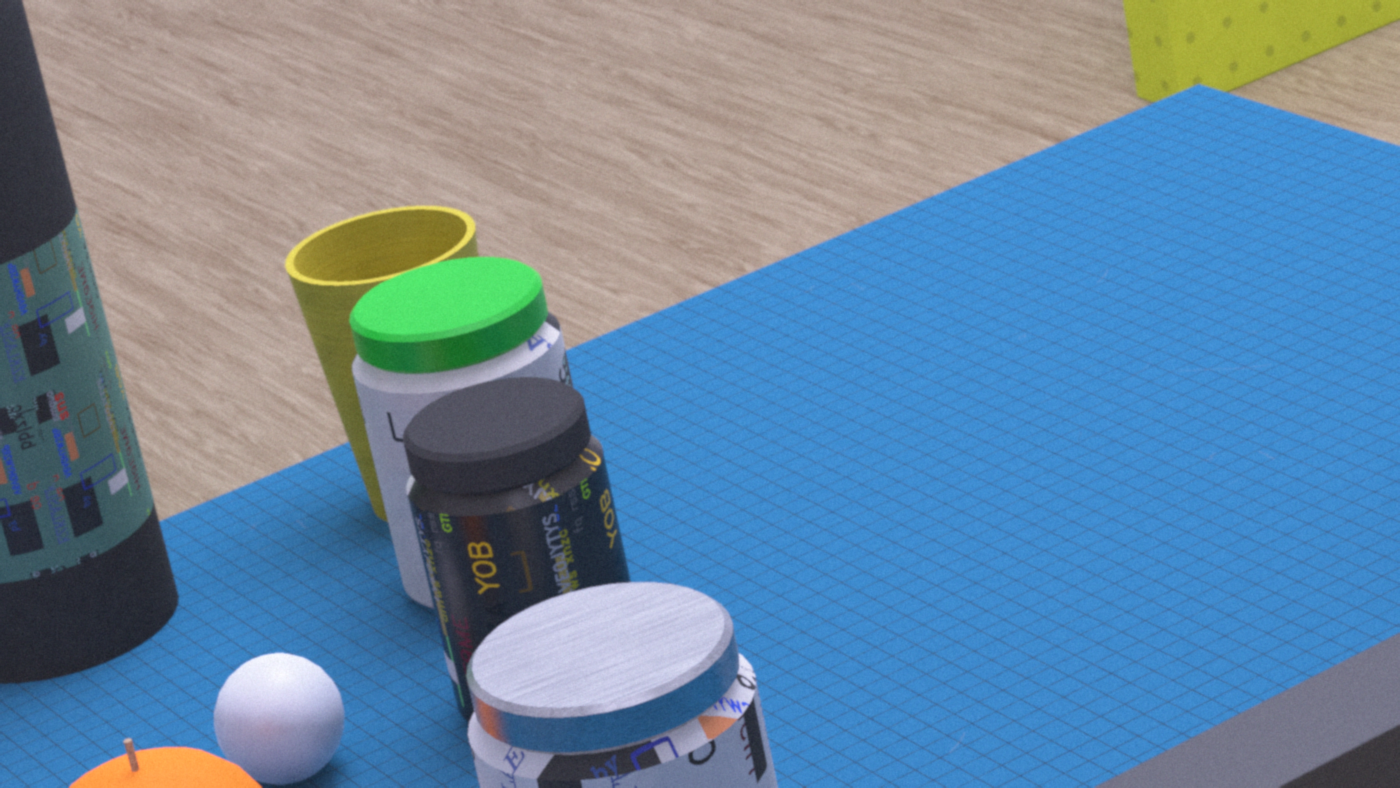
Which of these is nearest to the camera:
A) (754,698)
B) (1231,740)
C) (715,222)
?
(1231,740)

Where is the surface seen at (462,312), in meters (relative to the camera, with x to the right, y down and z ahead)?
(-0.081, -0.028, 1.441)

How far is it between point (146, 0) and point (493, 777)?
4.17m

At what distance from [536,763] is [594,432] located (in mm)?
456

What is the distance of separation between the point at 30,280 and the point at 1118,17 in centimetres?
318.5

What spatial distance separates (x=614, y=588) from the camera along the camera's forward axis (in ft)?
3.96

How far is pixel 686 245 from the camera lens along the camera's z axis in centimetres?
416.4

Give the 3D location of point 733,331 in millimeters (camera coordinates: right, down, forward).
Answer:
(13, -25, 1668)

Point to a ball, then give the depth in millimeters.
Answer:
(279, 718), 1365 millimeters

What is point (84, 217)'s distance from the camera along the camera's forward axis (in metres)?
4.56

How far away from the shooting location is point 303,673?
137.5 cm

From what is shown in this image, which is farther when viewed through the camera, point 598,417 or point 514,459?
point 598,417

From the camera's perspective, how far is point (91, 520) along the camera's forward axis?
148.1 centimetres

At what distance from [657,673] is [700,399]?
465mm

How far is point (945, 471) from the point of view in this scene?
1515 mm

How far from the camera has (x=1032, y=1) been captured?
4634mm

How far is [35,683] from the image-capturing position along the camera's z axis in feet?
4.90

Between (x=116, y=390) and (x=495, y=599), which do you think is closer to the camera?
(x=495, y=599)
